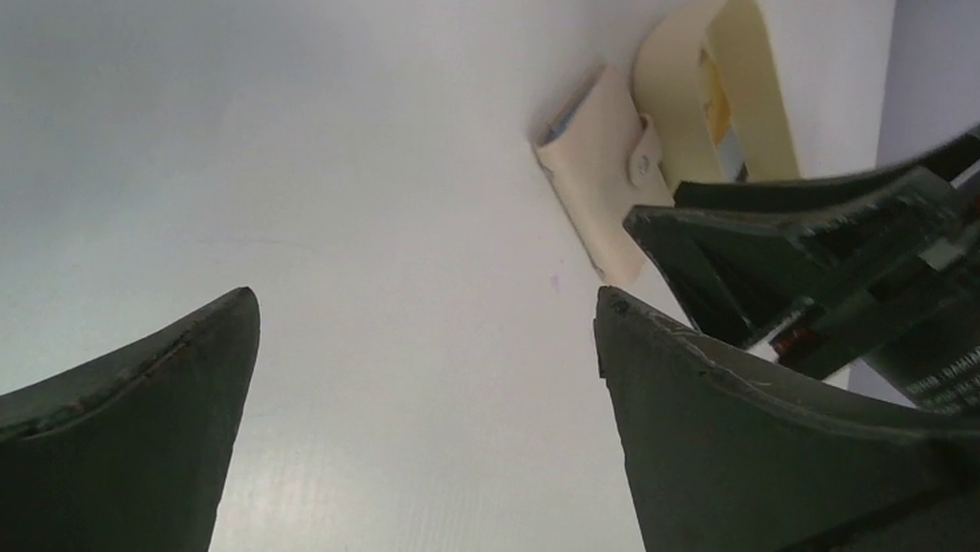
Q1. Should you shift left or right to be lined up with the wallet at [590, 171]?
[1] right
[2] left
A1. 1

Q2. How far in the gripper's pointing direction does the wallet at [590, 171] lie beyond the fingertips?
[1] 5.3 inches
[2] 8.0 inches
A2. 1

